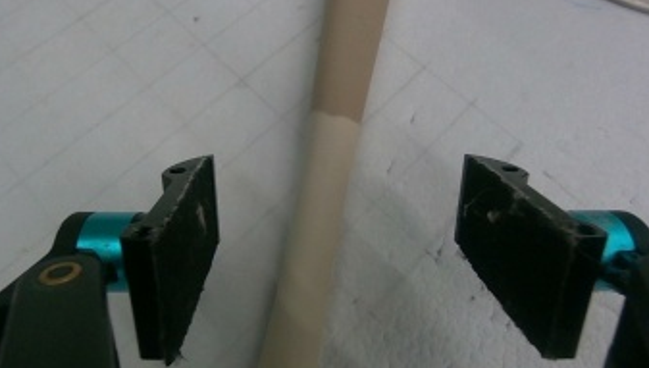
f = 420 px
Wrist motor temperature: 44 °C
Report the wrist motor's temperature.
44 °C
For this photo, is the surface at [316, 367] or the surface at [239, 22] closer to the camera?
the surface at [316, 367]
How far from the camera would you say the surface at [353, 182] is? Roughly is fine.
13 centimeters
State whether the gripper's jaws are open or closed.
Open
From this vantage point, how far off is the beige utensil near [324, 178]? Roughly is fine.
13 centimeters
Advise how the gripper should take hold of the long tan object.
Close both jaws evenly around it.
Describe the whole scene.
Two black gripper jaws with teal parts sit on either side of a long, tan, stick-like object. Beneath them is a pale, scuffed surface marked with faint crossing lines.
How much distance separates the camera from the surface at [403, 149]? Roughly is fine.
13 centimeters
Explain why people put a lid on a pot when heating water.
A lid traps heat and steam, so the water boils sooner.
